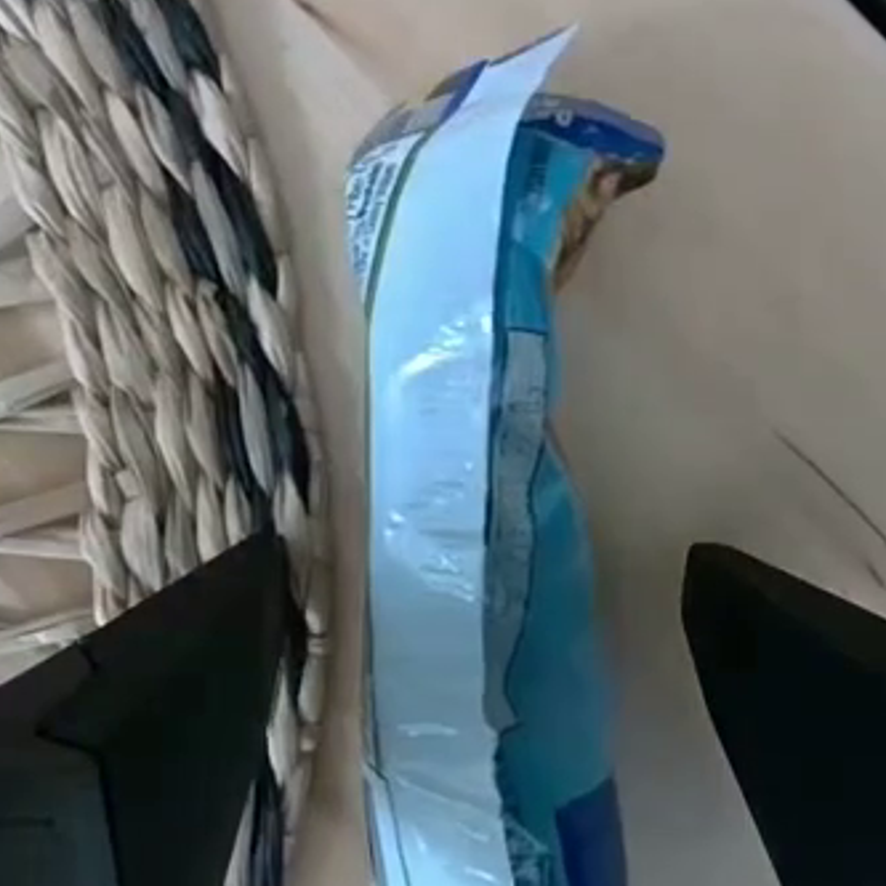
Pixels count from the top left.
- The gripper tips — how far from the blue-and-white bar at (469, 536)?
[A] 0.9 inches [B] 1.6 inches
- [A] 0.9 inches
